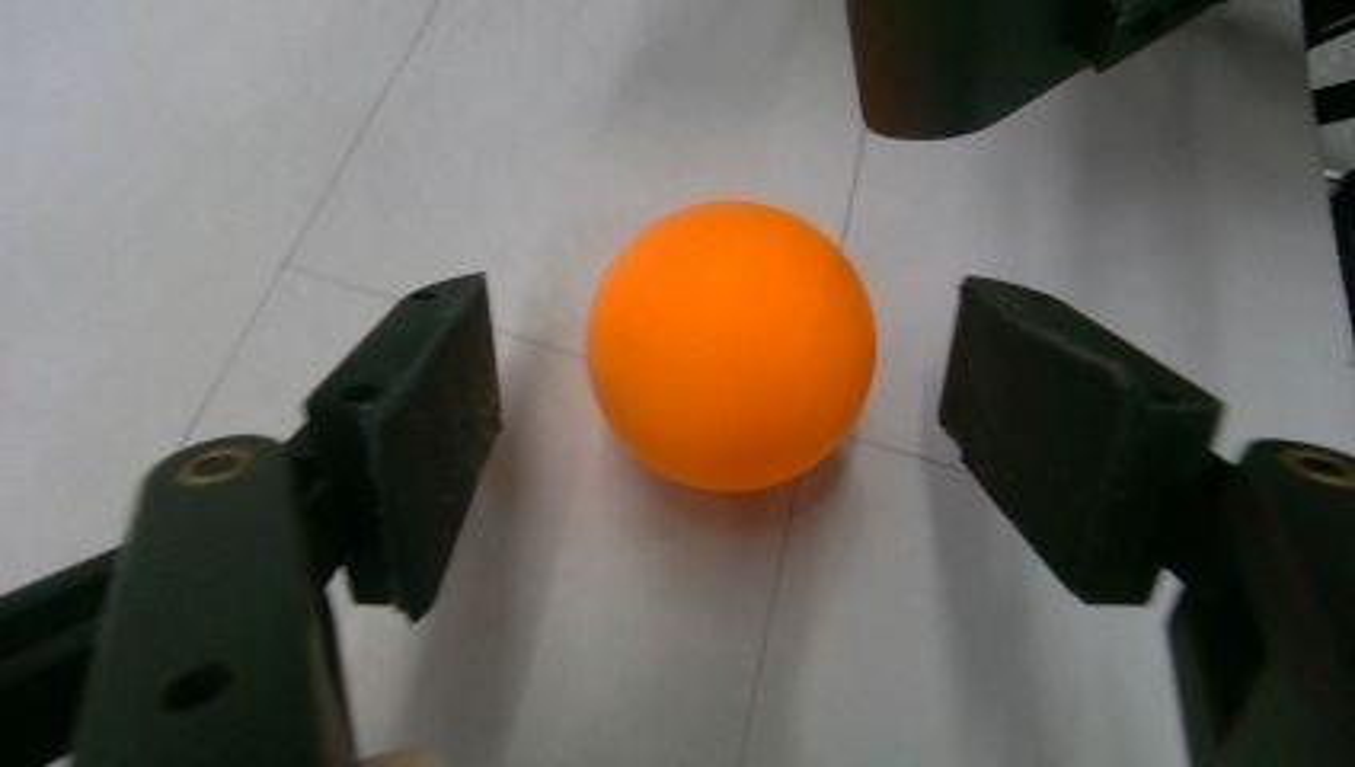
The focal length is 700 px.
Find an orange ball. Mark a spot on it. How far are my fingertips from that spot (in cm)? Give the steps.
Where the fingertips would meet: pixel (707, 353), depth ≈ 10.8 cm
Orange ball: pixel (730, 324), depth ≈ 8.2 cm
Forward = object depth − fingertip depth = 8.2 − 10.8 = -2.6 cm
Right of the fingertips ≈ 0.2 cm
Down from the fingertips ≈ -0.2 cm
Distance = √(forward² + right² + down²) = √((-2.6)² + 0.2² + (-0.2)²) = 2.6 cm
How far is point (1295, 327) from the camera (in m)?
0.142
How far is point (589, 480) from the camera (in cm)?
11.0
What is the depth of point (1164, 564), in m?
0.070
